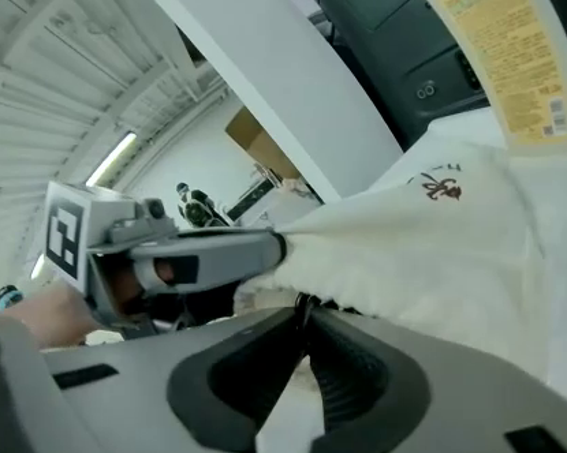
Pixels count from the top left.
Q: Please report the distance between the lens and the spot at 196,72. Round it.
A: 98in
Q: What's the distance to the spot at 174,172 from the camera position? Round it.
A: 139in
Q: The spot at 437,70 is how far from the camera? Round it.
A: 12in
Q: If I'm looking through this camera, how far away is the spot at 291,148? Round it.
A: 21in
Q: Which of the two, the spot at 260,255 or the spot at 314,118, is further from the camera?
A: The spot at 314,118
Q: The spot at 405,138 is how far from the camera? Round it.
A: 20in
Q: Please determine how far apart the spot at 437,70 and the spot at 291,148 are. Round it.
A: 16in
